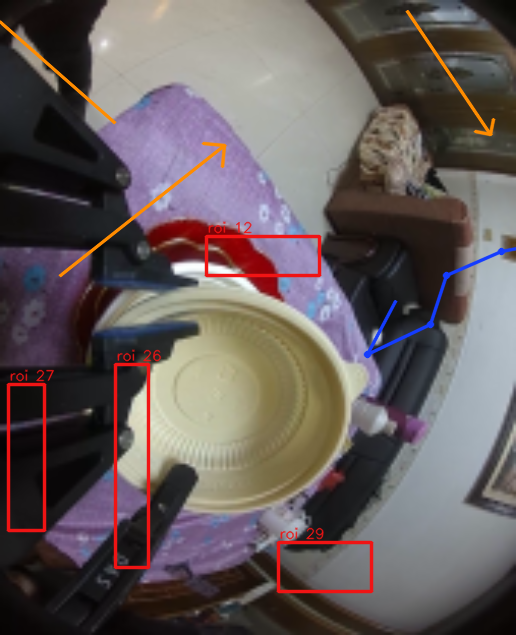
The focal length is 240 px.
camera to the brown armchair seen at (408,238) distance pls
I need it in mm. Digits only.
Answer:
1149
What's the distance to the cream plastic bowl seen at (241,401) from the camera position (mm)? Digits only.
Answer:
158
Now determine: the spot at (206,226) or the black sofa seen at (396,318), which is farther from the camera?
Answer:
black sofa seen at (396,318)
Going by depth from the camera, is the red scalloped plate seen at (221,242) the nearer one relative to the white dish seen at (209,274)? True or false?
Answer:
False
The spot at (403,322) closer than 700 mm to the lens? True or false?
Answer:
False
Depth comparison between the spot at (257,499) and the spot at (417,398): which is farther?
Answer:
spot at (417,398)
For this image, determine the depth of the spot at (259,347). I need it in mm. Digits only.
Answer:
148
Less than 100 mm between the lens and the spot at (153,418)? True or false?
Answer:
False
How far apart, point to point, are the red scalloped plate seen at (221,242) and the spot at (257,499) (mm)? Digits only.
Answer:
206
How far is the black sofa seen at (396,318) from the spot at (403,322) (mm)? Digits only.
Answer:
70
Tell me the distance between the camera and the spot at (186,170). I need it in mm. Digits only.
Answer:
199
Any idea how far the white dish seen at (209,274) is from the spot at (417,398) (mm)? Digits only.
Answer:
1670
